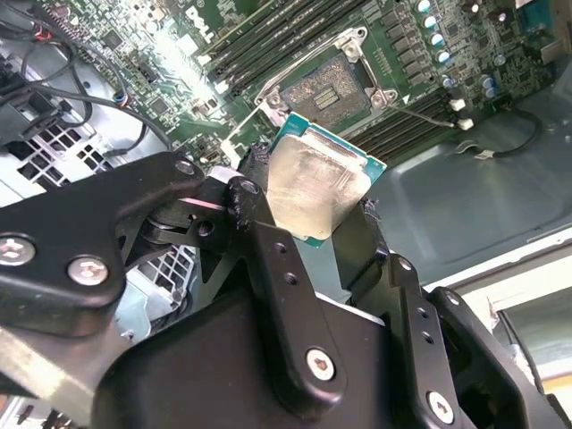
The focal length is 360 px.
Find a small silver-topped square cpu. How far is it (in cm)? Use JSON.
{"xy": [318, 191], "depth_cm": 14.6}
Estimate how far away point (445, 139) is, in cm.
31.2
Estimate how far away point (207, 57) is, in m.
0.261
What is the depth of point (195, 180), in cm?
10.2
